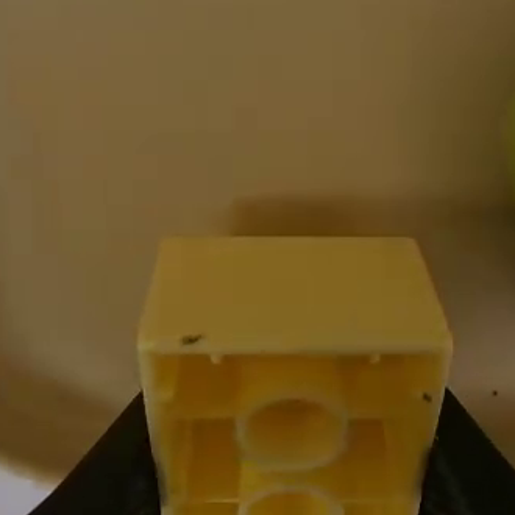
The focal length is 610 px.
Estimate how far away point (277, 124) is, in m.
0.079
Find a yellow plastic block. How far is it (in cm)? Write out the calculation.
Location: (294, 355)
Edge pixels: (145, 395), (442, 395)
Apparent size = 442 - 145 = 297 px
Real size ≈ 3.3 cm
Depth = focal length · real size / apparent size = 610 · 3.3 / 297 = 6.8 cm
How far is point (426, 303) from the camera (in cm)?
7.0
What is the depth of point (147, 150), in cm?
8.0
